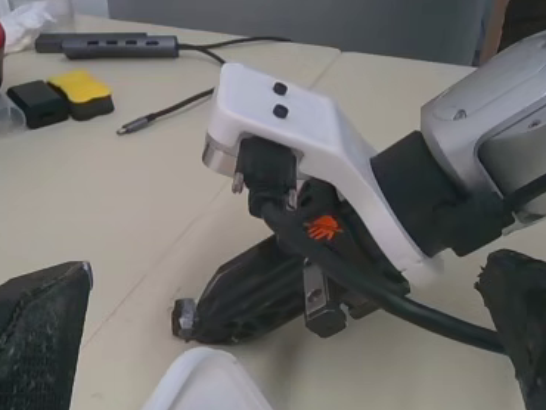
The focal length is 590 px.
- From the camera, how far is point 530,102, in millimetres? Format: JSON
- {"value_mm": 194}
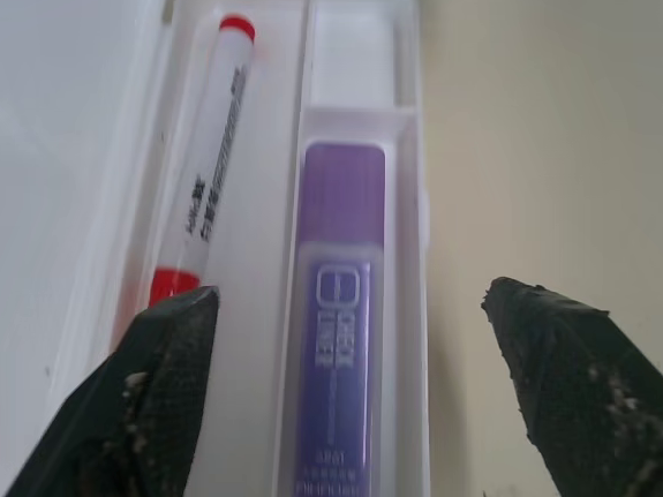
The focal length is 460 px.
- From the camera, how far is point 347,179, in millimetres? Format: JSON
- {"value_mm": 140}
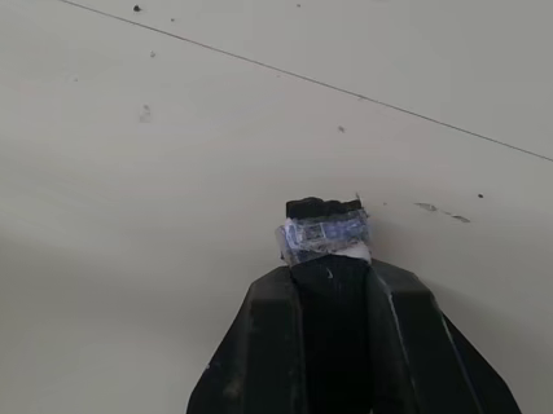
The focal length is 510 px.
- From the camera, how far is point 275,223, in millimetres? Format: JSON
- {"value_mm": 118}
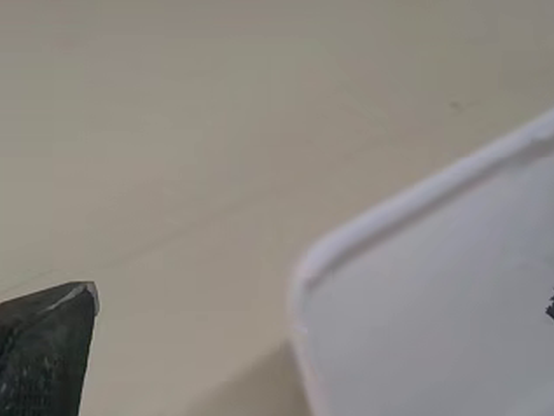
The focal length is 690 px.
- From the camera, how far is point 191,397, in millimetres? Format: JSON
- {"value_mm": 228}
